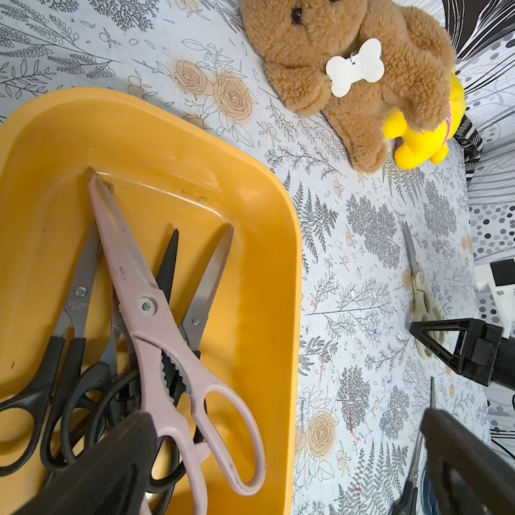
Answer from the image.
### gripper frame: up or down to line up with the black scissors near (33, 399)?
Down

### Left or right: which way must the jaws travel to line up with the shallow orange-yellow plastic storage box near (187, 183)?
Left

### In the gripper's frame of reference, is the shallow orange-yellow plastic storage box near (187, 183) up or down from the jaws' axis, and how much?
0.038 metres up

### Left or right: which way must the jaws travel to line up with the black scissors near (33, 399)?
Left

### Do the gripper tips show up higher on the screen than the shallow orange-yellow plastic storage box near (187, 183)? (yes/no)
No

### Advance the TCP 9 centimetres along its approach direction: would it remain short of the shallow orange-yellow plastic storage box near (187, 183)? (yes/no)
Yes

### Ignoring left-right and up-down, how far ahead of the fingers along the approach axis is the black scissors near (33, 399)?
About 0.038 metres

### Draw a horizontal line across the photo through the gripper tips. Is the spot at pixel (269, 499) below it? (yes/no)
Yes

